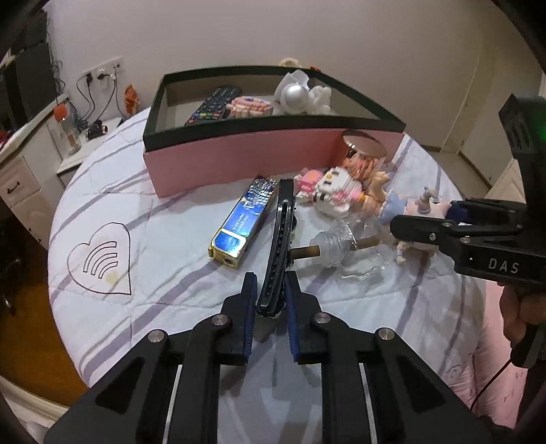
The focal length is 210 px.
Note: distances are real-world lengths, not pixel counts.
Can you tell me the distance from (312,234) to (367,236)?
0.041 metres

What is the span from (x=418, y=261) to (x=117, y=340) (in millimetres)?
231

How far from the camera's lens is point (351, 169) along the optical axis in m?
0.164

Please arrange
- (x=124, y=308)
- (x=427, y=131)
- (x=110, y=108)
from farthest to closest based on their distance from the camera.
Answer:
(x=427, y=131), (x=110, y=108), (x=124, y=308)

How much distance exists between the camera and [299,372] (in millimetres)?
94

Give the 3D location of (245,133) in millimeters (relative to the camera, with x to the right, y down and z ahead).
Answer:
(-17, -70, 150)

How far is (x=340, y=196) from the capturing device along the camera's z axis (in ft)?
0.498

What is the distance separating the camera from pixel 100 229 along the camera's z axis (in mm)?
133

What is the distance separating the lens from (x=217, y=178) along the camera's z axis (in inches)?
6.79

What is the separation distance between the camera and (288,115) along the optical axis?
150mm

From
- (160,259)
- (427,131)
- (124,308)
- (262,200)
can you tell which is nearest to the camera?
(124,308)

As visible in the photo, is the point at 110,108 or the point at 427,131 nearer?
the point at 110,108

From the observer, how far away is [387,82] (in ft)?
3.856

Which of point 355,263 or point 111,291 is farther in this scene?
point 355,263

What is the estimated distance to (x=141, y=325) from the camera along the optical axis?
9.9 centimetres

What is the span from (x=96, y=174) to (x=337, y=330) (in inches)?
10.11

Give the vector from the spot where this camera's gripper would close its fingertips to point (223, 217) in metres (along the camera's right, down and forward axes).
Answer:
(-0.033, -0.040, 0.024)

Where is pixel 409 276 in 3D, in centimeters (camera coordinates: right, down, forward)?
(11.1, 4.1, 13.5)

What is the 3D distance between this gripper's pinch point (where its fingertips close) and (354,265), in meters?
0.063

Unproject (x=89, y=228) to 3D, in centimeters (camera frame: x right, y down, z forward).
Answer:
(-15.2, 0.3, 13.1)

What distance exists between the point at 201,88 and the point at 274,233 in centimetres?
29.8

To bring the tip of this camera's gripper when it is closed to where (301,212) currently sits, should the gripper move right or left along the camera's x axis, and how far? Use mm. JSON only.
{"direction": "right", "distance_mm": 27}

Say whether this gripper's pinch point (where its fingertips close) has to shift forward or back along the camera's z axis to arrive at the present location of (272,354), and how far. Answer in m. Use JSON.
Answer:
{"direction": "back", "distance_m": 0.031}

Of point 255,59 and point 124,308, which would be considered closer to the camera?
point 124,308

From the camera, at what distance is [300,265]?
135 mm

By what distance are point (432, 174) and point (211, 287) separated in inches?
12.85

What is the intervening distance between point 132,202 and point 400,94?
2.021m
